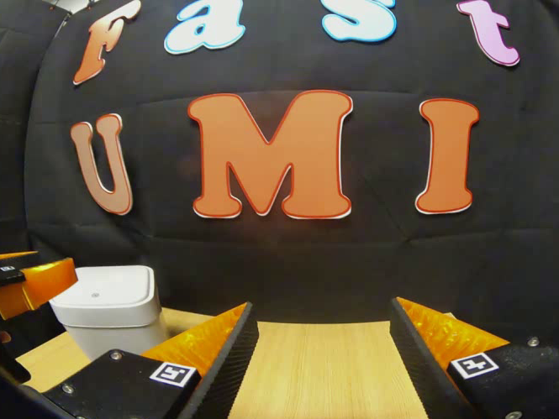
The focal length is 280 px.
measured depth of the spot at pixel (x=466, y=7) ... 40.5cm
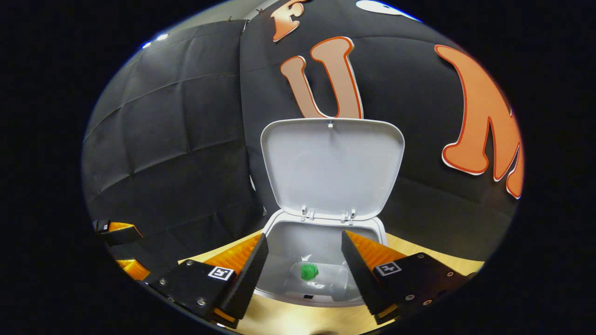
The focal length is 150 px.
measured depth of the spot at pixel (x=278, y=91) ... 41.3cm
